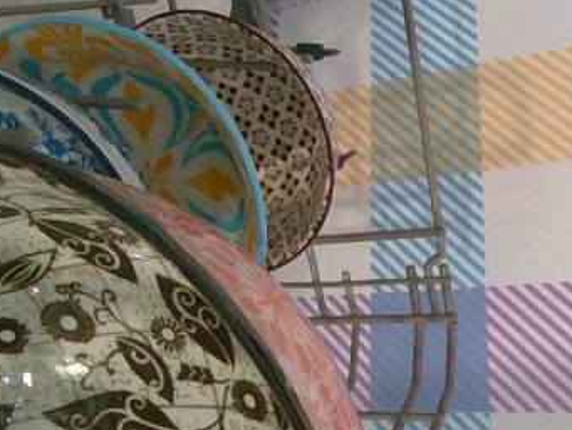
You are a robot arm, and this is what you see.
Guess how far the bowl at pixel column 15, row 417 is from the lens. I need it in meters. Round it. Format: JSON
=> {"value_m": 0.14}
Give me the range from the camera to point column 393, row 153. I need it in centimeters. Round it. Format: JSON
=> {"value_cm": 52}
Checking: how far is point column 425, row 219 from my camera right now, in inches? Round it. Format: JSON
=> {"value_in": 19}
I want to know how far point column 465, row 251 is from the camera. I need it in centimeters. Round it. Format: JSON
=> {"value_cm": 47}
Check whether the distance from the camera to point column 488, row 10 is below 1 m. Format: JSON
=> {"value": true}
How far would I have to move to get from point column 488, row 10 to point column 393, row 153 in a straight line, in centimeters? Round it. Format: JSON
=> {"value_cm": 13}
